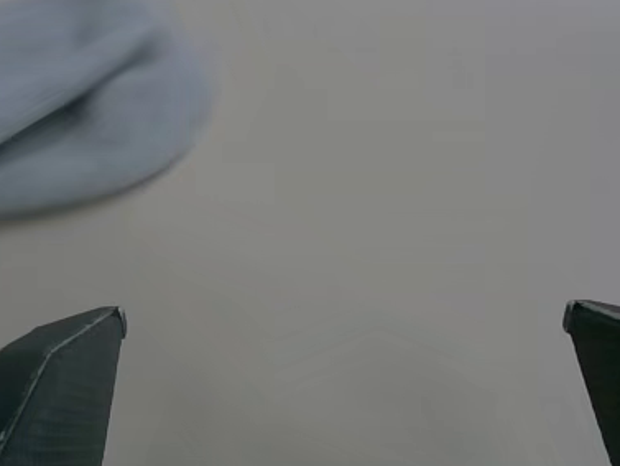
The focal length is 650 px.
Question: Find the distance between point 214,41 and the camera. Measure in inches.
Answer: 9.1 in

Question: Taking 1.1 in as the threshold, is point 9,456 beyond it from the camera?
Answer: yes

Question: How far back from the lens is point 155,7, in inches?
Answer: 9.6 in

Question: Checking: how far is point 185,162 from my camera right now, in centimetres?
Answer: 18.7 cm

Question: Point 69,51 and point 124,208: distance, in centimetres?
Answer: 7.7 cm

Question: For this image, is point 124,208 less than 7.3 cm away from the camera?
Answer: no

